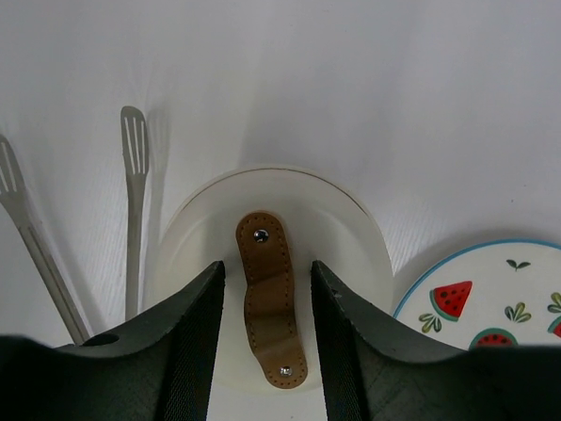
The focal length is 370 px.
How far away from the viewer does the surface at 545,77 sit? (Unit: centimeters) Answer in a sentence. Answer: Measured from the camera, the surface at 545,77 is 29.8 cm away.
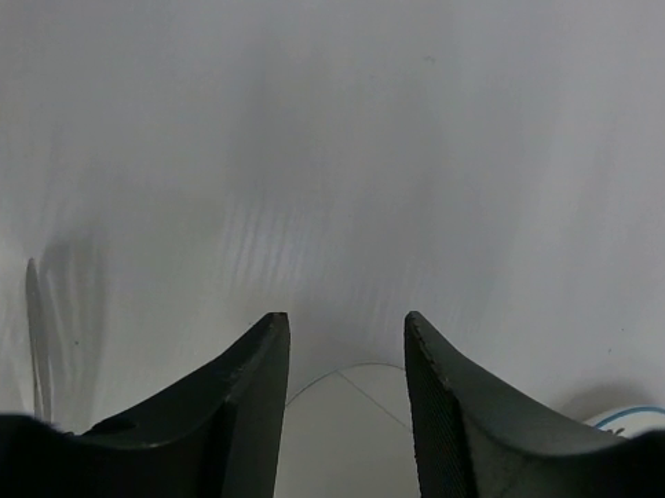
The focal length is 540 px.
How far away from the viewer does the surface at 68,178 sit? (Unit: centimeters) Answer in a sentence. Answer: Measured from the camera, the surface at 68,178 is 17.7 cm away.
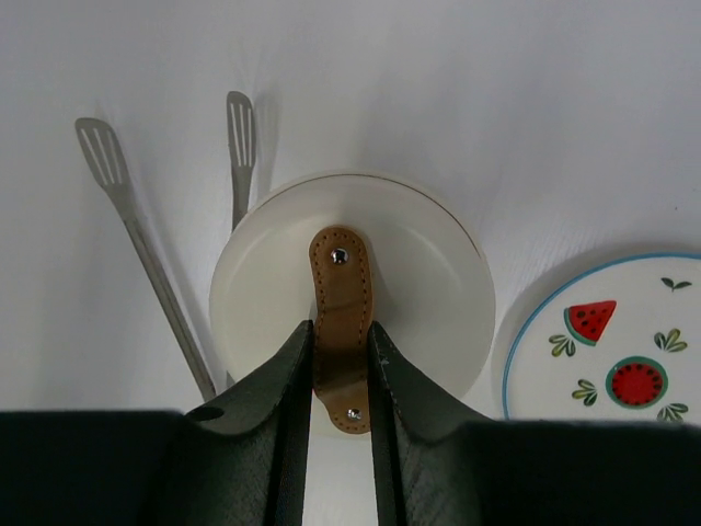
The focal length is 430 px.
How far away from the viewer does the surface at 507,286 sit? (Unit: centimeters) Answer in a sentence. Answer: Measured from the camera, the surface at 507,286 is 32.5 cm away.
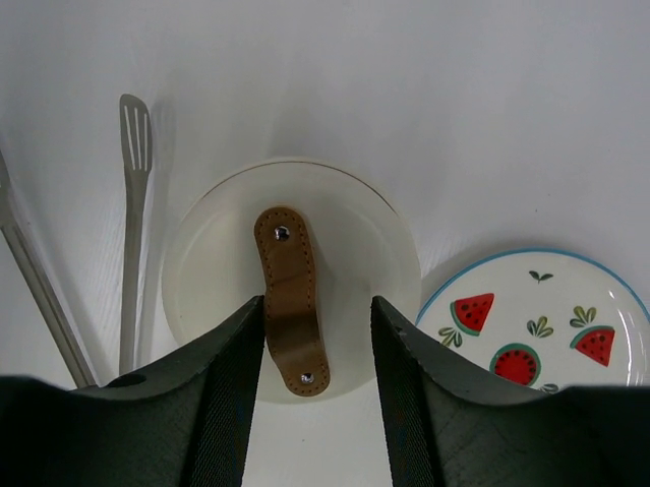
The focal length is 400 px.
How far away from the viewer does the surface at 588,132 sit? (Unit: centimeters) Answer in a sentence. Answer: Measured from the camera, the surface at 588,132 is 31.2 cm away.
